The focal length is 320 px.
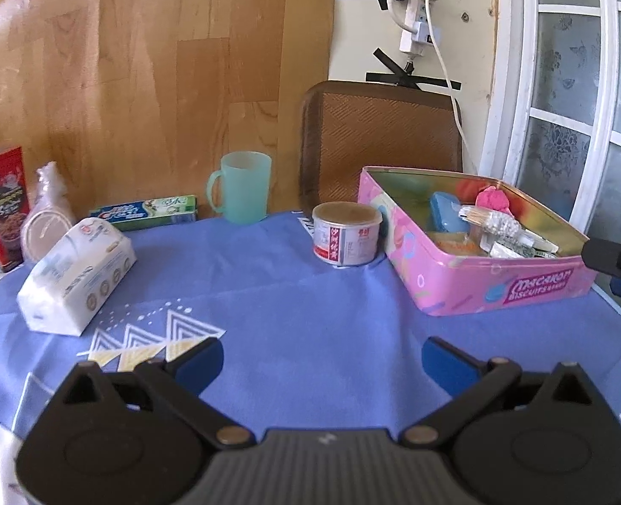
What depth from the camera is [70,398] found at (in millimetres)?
65

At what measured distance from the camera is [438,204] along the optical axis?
0.453m

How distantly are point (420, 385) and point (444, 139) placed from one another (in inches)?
20.45

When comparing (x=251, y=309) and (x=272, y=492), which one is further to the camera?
(x=251, y=309)

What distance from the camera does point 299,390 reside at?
211mm

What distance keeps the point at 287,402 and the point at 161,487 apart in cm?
17.2

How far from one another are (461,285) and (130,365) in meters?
0.295

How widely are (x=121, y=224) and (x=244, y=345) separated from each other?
1.084 feet

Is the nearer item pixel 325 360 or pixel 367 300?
pixel 325 360

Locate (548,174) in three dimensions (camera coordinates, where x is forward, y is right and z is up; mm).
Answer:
(515, 498, 172)

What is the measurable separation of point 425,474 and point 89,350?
0.283 metres

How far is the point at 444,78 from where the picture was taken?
536 millimetres

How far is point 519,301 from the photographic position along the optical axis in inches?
11.31

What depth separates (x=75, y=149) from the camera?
418 mm

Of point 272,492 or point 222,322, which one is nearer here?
point 272,492

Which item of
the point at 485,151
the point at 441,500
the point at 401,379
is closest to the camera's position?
the point at 441,500

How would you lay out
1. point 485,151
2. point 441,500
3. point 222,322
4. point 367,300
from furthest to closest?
point 485,151 > point 367,300 > point 222,322 > point 441,500

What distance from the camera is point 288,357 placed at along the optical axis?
0.238m

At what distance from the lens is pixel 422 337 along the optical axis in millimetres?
255

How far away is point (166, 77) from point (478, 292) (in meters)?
0.527

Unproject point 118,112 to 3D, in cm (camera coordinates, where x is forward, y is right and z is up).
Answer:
(41.6, -32.0, 23.3)

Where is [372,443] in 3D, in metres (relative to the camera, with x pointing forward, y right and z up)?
(0.055, 0.012, -0.039)

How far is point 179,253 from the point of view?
1.231 feet
